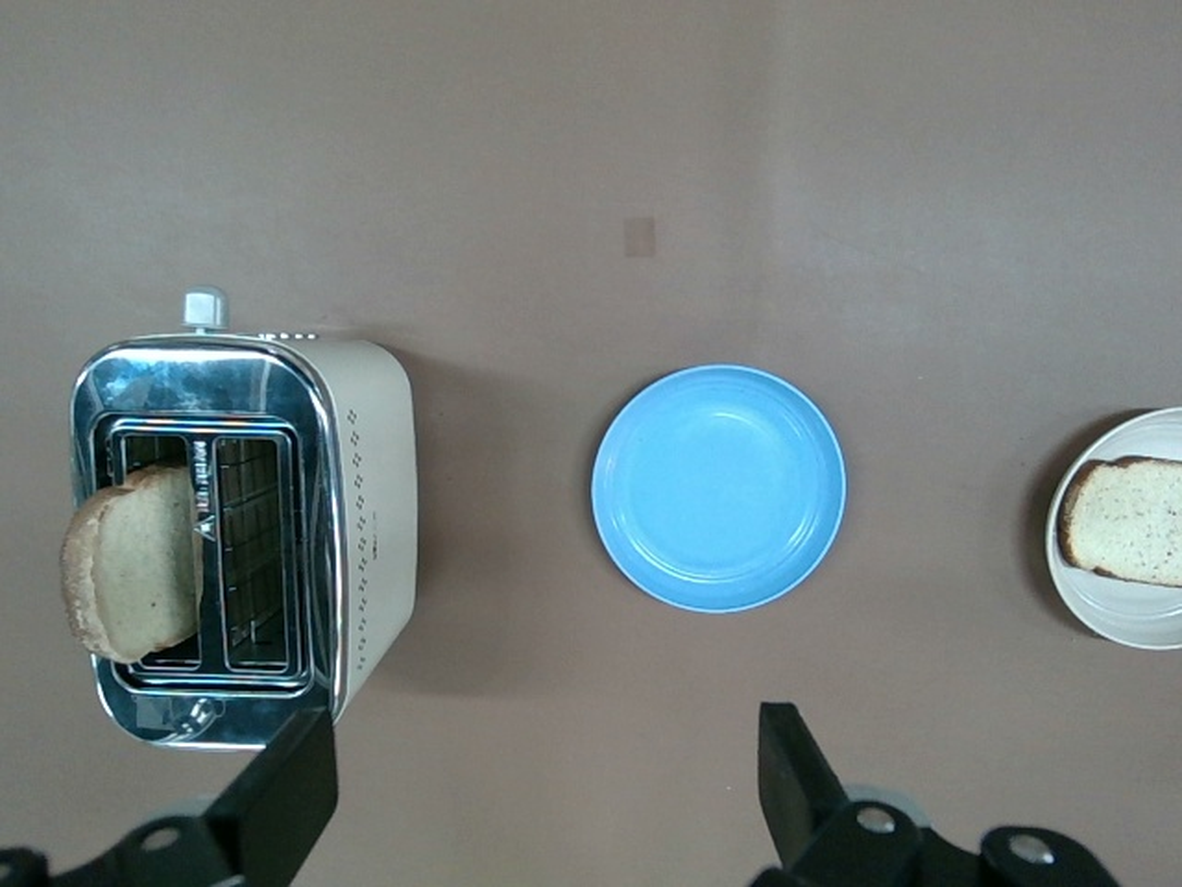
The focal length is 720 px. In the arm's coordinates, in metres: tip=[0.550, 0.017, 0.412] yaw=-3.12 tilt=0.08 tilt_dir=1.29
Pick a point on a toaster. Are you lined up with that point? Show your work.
Toaster: pixel (289, 425)
Where the gripper would land: (597, 441)
Offset right in the picture ≈ -0.166 m
Offset up in the picture ≈ 0.040 m
Picture right, in the arm's axes = (cos(yaw), sin(yaw)) = (cos(-3.12), sin(-3.12)) = (-1.000, -0.022)
Picture up, in the arm's axes = (-sin(yaw), cos(yaw)) = (0.022, -1.000)
Move = offset right · picture right + offset up · picture up = -0.166 · (-1.000, -0.022) + 0.040 · (0.022, -1.000) = (0.167, -0.036) m
Goal = tip + move = (0.550, 0.017) + (0.167, -0.036) = (0.717, -0.019) m
Distance to move = √(0.167² + (-0.036)²) = 0.171 m
Lined up (within 0.02 m)? 0.171 ≥ 0.02, so no
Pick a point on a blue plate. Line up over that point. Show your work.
Blue plate: pixel (721, 470)
Where the gripper would land: (597, 441)
Offset right in the picture ≈ 0.099 m
Offset up in the picture ≈ -0.024 m
Picture right, in the arm's axes = (cos(yaw), sin(yaw)) = (cos(-3.12), sin(-3.12)) = (-1.000, -0.022)
Picture up, in the arm's axes = (-sin(yaw), cos(yaw)) = (0.022, -1.000)
Move = offset right · picture right + offset up · picture up = 0.099 · (-1.000, -0.022) + (-0.024) · (0.022, -1.000) = (-0.100, 0.022) m
Goal = tip + move = (0.550, 0.017) + (-0.100, 0.022) = (0.450, 0.039) m
Distance to move = √((-0.100)² + 0.022²) = 0.102 m
Lined up before the move (within 0.02 m)? 0.102 ≥ 0.02, so no
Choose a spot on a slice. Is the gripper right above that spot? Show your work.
Slice: pixel (130, 553)
Where the gripper would land: (597, 441)
Offset right in the picture ≈ -0.249 m
Offset up in the picture ≈ -0.026 m
Picture right, in the arm's axes = (cos(yaw), sin(yaw)) = (cos(-3.12), sin(-3.12)) = (-1.000, -0.022)
Picture up, in the arm's axes = (-sin(yaw), cos(yaw)) = (0.022, -1.000)
Move = offset right · picture right + offset up · picture up = -0.249 · (-1.000, -0.022) + (-0.026) · (0.022, -1.000) = (0.248, 0.031) m
Goal = tip + move = (0.550, 0.017) + (0.248, 0.031) = (0.798, 0.048) m
Distance to move = √(0.248² + 0.031²) = 0.250 m
Lined up (within 0.02 m)? 0.250 ≥ 0.02, so no
